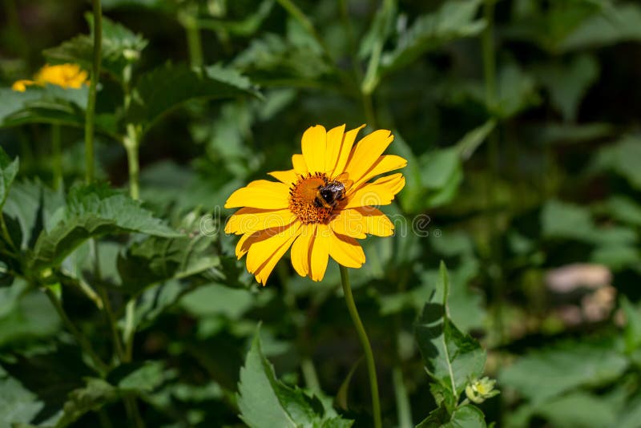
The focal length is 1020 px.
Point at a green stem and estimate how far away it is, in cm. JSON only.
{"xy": [76, 332], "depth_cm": 37.5}
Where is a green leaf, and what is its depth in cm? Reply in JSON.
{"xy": [93, 223], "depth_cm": 33.4}
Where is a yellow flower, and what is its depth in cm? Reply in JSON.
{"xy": [318, 203], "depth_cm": 33.5}
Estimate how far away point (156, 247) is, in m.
0.366
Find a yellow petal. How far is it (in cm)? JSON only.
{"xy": [258, 220], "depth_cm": 34.0}
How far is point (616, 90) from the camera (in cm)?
79.9
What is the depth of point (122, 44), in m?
0.386
